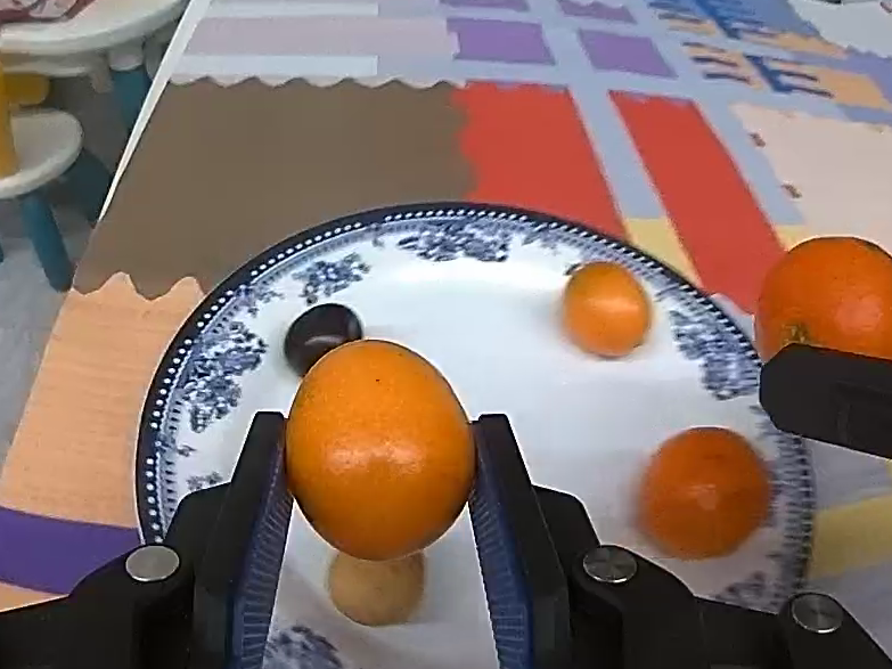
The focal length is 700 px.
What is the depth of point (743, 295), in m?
0.275
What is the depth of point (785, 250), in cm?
30.0
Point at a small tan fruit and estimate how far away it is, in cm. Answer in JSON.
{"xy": [375, 585], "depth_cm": 16.0}
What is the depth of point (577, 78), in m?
0.411
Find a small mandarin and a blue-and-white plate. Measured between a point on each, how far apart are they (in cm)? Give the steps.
Small mandarin: at (606, 307), depth ~ 23.4 cm
Blue-and-white plate: at (205, 325), depth ~ 23.4 cm
Gap across the image ~ 13.8 cm
Depth gap = 23.4 - 23.4 = 0.0 cm
Distance = sqrt(gap across the image**2 + depth gap**2) = sqrt(13.8**2 + 0.0**2) = 13.8 cm
